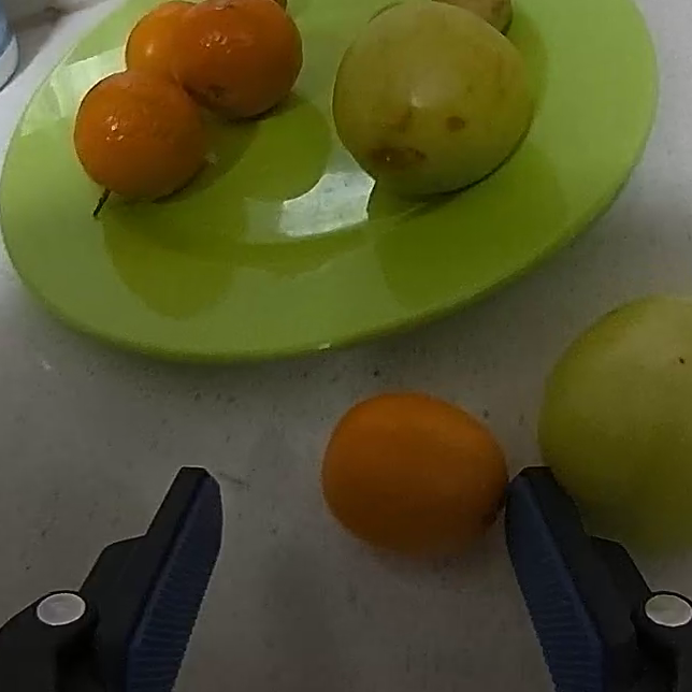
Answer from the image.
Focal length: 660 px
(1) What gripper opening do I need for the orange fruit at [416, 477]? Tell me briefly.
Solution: About 35 millimeters.
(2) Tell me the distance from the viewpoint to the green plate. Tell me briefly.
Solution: Maybe 177 millimeters.
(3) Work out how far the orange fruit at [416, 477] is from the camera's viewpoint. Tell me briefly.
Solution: Somewhere near 116 millimeters.
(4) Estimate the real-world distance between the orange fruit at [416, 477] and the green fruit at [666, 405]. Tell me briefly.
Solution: About 46 millimeters.
